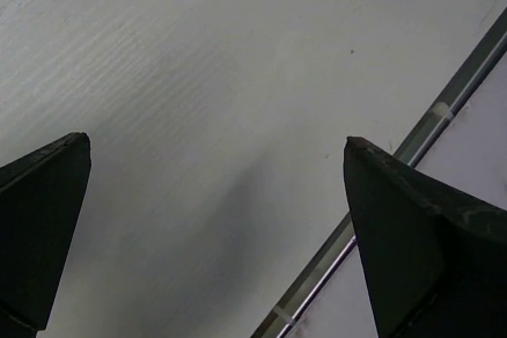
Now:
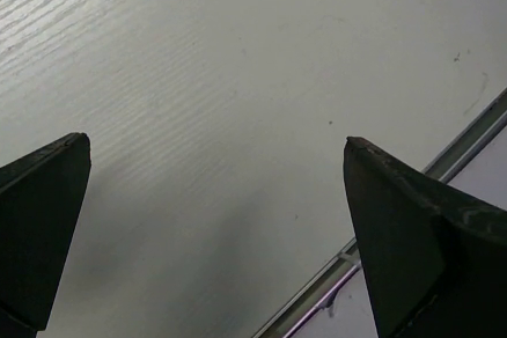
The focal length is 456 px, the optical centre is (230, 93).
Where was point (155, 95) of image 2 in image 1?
[165, 49]
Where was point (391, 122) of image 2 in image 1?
[412, 42]
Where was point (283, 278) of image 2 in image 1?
[320, 219]
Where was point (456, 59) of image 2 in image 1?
out of view
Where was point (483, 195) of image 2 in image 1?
[502, 104]
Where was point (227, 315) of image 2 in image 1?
[270, 265]
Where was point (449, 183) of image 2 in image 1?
[471, 98]
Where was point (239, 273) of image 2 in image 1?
[276, 222]
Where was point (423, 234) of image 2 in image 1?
on the gripper
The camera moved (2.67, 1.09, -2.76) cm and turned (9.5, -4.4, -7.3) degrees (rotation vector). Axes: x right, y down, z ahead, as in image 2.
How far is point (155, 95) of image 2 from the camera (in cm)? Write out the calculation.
In image 1: (165, 49)
Lens distortion: small
Without the rotation = (165, 49) rotated by (-9.5, 4.4, 7.3) degrees = (202, 119)
Disparity in x = 202 − 155 = 47 px
Pixels from centre = 202 − 230 = -28 px
Depth = (focal length × move right − pixels from centre × move ahead) / disparity = (456 × 2.67 − (-28) × (-2.76)) / 47 = (1217.52 − 77.28) / 47 = 1140.24 / 47 = 24.3 cm
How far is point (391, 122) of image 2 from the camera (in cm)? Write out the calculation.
In image 1: (412, 42)
Lens distortion: small
Without the rotation = (412, 42) rotated by (-9.5, 4.4, 7.3) degrees = (454, 144)
Disparity in x = 454 − 391 = 63 px
Pixels from centre = 454 − 230 = 224 px
Depth = (focal length × move right − pixels from centre × move ahead) / disparity = (456 × 2.67 − 224 × (-2.76)) / 63 = (1217.52 − (-618.24)) / 63 = 1835.76 / 63 = 29.1 cm
